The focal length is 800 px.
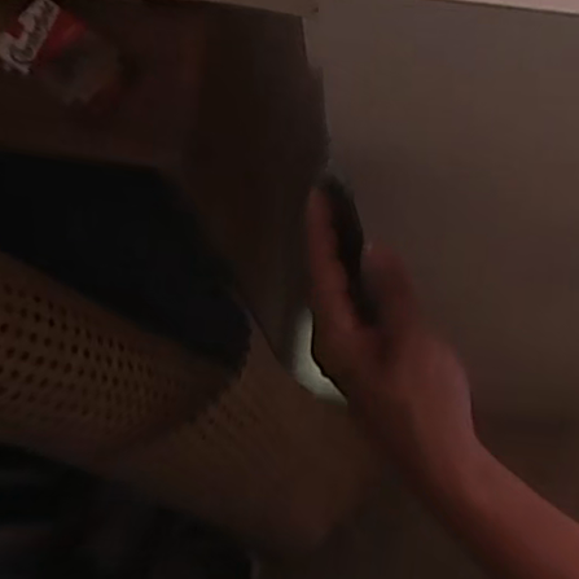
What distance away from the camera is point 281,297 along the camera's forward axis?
80.6cm

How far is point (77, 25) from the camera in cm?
58.9

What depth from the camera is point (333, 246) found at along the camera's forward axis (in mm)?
401

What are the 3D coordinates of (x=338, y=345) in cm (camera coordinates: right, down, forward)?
(2.4, 2.6, 37.8)

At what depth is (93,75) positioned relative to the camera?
576 mm

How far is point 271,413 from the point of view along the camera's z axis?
0.793 meters

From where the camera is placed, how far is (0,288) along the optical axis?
56.3 centimetres

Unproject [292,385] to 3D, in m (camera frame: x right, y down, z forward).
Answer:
(0.005, 0.096, 0.803)

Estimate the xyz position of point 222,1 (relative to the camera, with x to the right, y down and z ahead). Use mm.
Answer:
(-47, -211, 594)

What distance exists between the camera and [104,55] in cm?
58.6

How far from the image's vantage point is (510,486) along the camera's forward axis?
0.368m

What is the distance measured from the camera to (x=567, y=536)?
355 millimetres
